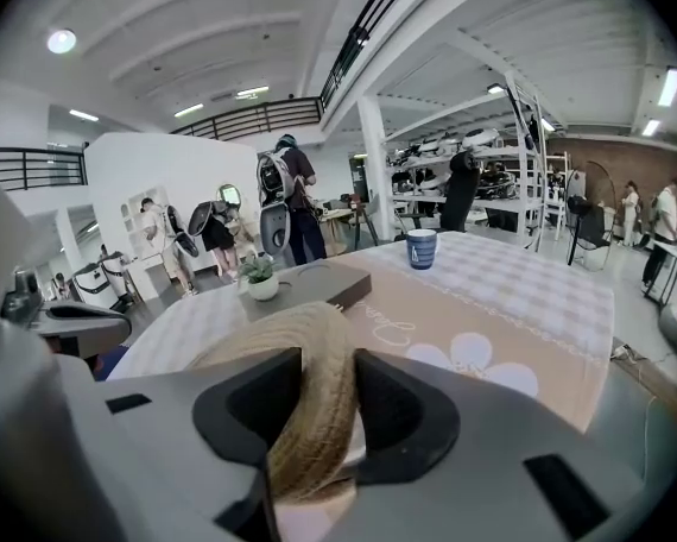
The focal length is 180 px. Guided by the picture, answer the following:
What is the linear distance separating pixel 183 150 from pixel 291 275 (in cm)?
385.0

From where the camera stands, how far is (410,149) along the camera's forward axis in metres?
1.941

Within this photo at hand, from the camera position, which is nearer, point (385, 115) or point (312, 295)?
point (312, 295)

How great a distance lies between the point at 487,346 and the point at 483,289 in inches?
6.32

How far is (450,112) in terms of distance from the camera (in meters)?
1.140

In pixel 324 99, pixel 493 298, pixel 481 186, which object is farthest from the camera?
pixel 324 99

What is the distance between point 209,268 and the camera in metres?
3.176

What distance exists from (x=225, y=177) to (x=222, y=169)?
6.38 inches

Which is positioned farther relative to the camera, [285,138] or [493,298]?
[285,138]

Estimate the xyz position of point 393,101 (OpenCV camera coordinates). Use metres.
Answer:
(1.083, -3.158, 2.534)

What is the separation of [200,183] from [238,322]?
3.571 meters

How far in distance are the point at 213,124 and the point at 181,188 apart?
245.6 centimetres

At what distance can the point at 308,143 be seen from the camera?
13.374ft

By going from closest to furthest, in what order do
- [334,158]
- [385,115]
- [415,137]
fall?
1. [415,137]
2. [385,115]
3. [334,158]

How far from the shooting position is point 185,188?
2462mm

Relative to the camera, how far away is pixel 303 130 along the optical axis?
3.912 m

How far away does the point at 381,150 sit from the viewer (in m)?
2.338

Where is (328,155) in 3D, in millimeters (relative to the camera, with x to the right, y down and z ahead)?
(-298, -3766, 5207)

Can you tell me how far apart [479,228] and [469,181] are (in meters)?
1.068

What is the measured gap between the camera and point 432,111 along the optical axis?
2869 millimetres

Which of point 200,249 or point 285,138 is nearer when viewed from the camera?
point 285,138

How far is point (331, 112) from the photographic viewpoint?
3.004 meters

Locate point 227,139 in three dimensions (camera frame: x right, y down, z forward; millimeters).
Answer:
(-2836, -3377, 3497)
